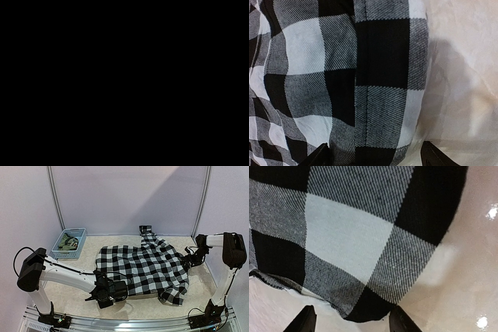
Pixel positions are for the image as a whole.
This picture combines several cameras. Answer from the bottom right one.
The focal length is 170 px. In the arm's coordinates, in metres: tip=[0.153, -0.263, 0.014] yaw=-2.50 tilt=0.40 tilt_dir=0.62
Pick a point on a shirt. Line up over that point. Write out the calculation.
Shirt: at (365, 306)
Spot straight below the gripper: (356, 306)
Gap right in the picture ≈ 0.005 m
Gap up in the picture ≈ 0.002 m
Picture right, in the arm's axes = (cos(yaw), sin(yaw)) = (cos(-2.50), sin(-2.50)) = (-0.801, -0.598)
Picture up, in the arm's axes = (-sin(yaw), cos(yaw)) = (0.598, -0.801)
Move = gap right × picture right + gap up × picture up = 0.005 × (-0.801, -0.598) + 0.002 × (0.598, -0.801) = (-0.003, -0.005) m
Target = tip + move = (0.153, -0.263) + (-0.003, -0.005) = (0.150, -0.268) m
Distance to move = √((-0.003)² + (-0.005)²) = 0.006 m
Lined up already (within 0.02 m)? 0.006 < 0.02, so yes
